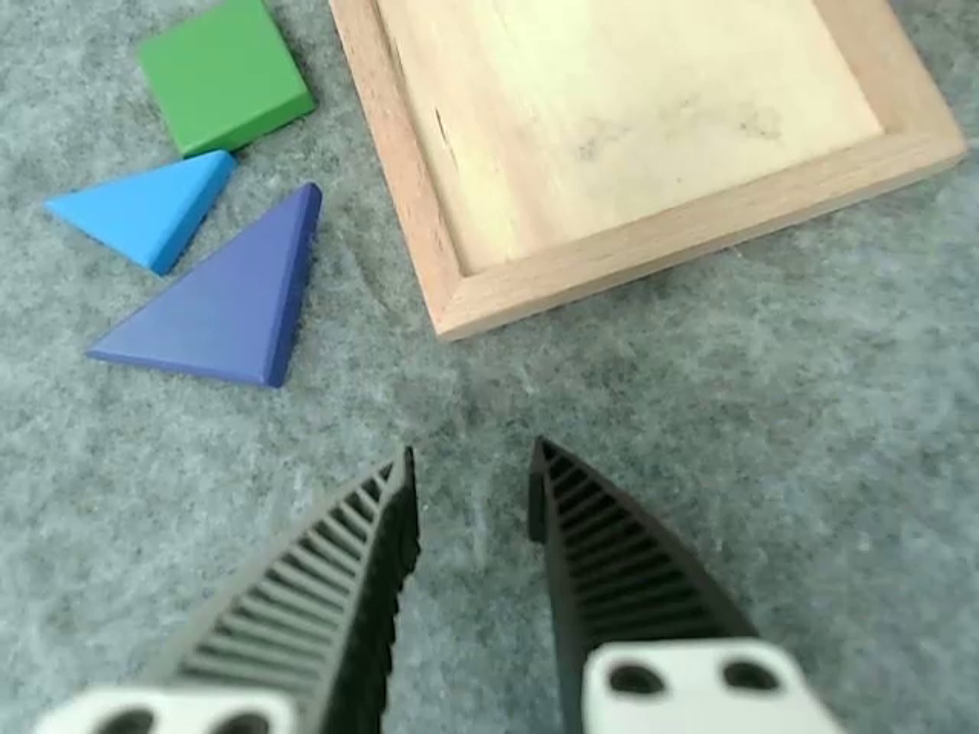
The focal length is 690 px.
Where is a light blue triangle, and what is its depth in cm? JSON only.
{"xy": [146, 208], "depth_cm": 15.8}
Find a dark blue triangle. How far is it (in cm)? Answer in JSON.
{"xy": [221, 300], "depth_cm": 15.1}
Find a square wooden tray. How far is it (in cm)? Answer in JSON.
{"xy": [444, 231], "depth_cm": 14.5}
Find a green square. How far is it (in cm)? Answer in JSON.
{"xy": [224, 74], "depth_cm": 15.9}
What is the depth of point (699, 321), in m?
0.141
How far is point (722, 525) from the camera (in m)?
0.134
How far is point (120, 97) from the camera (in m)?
0.169
